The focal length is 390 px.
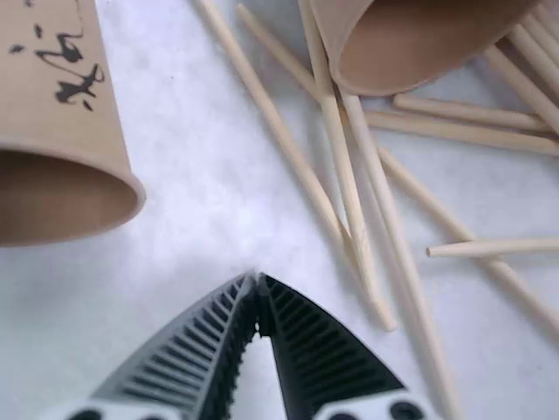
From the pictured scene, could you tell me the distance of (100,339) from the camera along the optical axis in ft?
0.445

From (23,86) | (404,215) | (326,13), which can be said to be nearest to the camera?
(23,86)

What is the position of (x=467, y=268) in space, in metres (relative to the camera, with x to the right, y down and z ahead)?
(0.063, 0.019, 0.133)

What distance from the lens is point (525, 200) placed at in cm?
13.6

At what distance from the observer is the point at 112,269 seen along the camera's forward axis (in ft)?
0.457

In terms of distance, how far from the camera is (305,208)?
0.457 feet

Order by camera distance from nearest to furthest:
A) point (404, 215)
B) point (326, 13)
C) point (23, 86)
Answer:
point (23, 86)
point (326, 13)
point (404, 215)

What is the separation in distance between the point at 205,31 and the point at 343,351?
0.414ft

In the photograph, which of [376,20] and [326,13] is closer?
[326,13]

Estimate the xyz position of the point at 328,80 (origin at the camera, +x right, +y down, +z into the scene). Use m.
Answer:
(0.017, -0.045, 0.137)

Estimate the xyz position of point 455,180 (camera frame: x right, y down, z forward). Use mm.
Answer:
(61, -11, 138)

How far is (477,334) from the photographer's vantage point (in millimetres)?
129

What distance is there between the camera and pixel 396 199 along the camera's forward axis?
5.45 inches

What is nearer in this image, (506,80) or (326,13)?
(326,13)

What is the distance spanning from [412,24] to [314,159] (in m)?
0.058

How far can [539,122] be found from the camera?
0.136m

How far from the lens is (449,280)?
133 millimetres

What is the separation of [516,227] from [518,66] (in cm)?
5.8

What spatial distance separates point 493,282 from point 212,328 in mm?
93

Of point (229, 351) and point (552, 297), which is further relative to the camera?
point (552, 297)

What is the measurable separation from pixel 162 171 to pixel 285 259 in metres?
0.055

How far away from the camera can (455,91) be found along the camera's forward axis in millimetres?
143

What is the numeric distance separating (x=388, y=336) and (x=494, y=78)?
3.92 inches
